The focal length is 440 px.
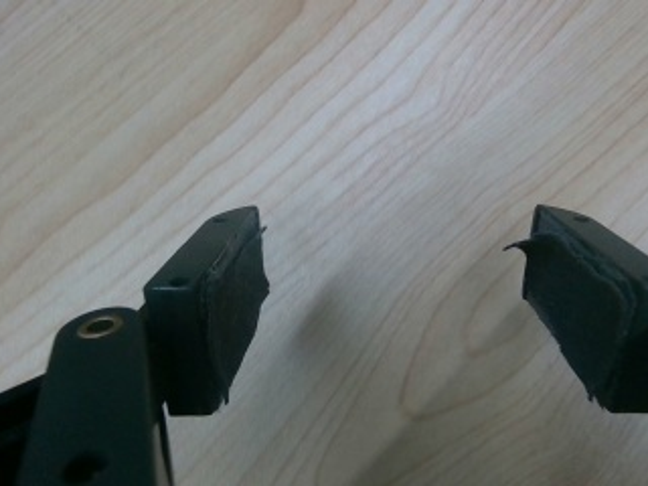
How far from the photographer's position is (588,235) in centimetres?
7.7

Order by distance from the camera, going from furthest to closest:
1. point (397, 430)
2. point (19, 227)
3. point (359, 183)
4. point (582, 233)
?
point (19, 227), point (359, 183), point (397, 430), point (582, 233)

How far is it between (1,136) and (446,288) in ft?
0.536

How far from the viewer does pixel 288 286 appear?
0.409 ft

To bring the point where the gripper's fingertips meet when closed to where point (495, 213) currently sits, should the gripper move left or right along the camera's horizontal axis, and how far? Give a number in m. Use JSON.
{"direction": "right", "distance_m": 0.027}

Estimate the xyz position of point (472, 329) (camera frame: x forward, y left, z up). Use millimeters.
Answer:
(110, -38, -22)

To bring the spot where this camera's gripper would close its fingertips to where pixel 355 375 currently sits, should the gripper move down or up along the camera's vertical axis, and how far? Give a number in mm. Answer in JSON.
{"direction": "down", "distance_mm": 32}

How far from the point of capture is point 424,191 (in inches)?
4.89

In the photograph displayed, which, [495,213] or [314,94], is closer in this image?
[495,213]

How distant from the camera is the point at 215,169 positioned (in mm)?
142

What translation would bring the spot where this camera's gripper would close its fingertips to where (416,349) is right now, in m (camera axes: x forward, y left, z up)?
(0.002, -0.004, -0.025)

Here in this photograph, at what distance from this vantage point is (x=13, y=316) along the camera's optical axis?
0.141 m

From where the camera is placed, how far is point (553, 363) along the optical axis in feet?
0.335

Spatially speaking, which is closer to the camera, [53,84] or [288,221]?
[288,221]

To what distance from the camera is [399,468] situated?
0.104 meters

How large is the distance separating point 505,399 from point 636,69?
0.103m

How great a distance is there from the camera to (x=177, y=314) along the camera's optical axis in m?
0.072

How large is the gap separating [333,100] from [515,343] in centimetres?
9.1

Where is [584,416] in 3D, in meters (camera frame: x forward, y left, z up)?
(0.097, -0.061, -0.041)

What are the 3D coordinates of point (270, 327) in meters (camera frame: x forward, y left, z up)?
(0.123, 0.014, -0.023)

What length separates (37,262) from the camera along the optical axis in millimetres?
145

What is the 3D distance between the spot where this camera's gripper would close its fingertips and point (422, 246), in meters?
0.012

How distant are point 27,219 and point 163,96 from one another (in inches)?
2.35

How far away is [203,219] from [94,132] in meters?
0.056

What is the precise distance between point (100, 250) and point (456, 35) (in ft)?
0.430

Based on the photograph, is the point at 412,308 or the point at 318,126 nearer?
the point at 412,308

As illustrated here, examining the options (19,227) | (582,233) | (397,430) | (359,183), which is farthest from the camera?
(19,227)
